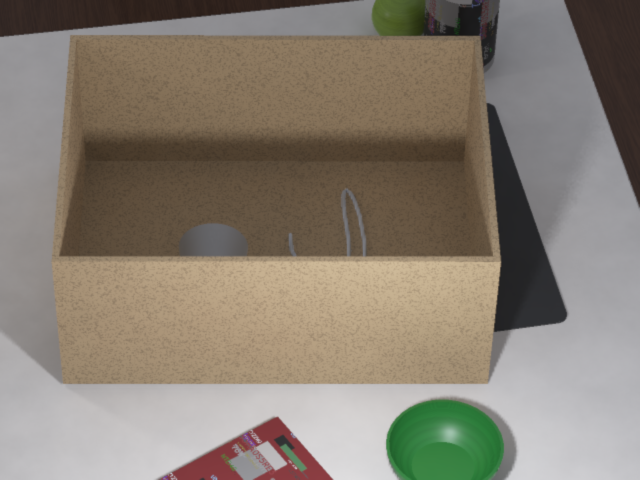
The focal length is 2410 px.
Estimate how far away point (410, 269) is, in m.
2.154
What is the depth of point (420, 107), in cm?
241.4
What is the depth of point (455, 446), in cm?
221.9
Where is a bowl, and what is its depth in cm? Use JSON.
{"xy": [444, 442], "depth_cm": 222.2}
